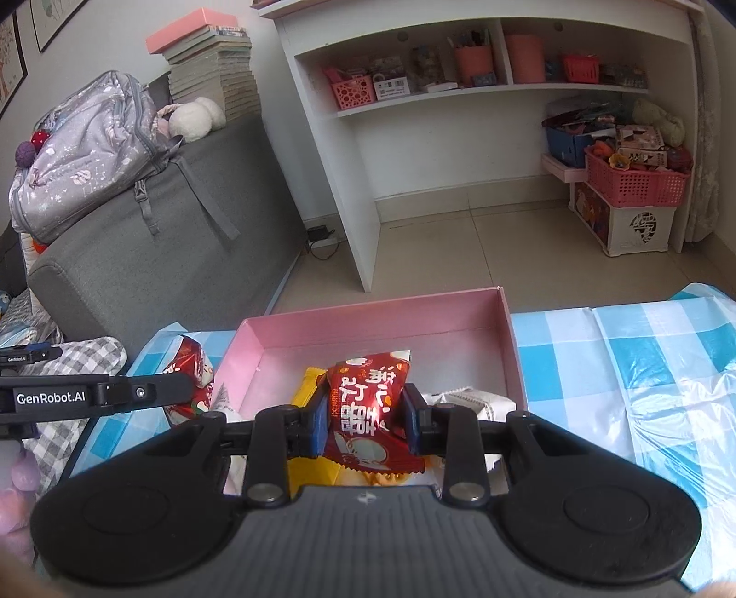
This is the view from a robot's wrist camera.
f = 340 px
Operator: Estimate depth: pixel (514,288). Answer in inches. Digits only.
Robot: 31.0
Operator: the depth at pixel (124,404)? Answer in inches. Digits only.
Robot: 4.6
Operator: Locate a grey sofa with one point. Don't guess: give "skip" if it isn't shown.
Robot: (151,258)
